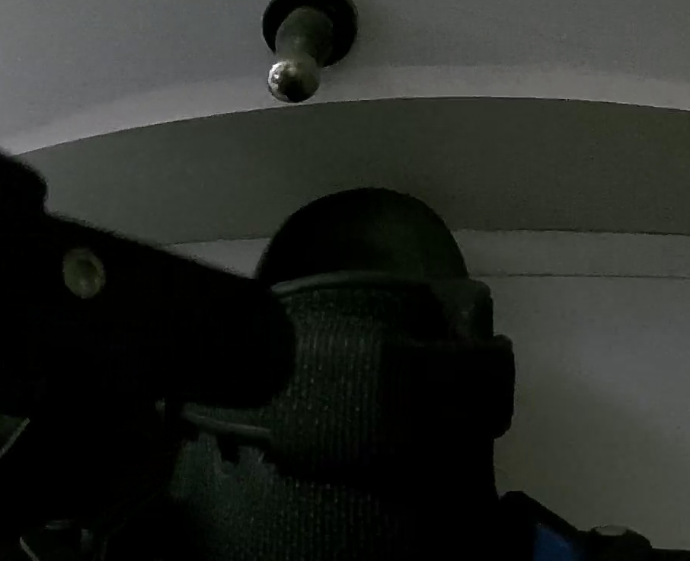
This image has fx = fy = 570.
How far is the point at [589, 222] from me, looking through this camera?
277 millimeters
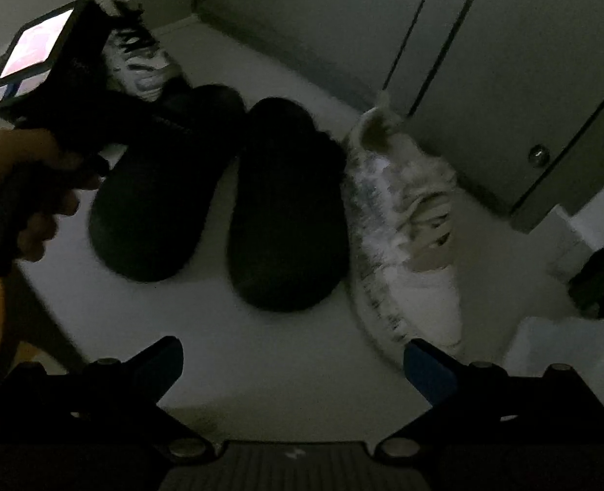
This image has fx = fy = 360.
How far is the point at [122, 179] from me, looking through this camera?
288 millimeters
